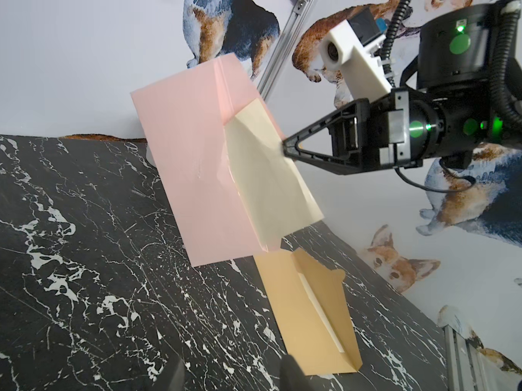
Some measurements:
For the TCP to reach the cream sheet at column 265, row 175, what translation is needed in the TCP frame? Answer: 3.2 centimetres right, 1.2 centimetres up and 18.8 centimetres forward
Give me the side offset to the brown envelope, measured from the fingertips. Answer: 11.5 centimetres right
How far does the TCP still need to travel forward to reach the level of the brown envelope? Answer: 23.2 centimetres
